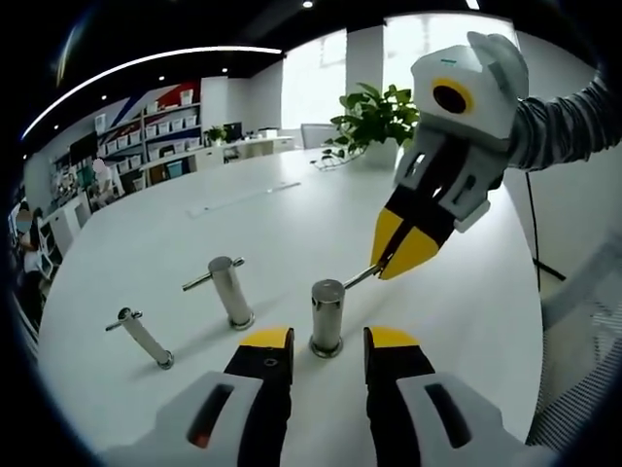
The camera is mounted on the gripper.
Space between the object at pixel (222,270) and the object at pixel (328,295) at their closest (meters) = 0.05
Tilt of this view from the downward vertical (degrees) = 61
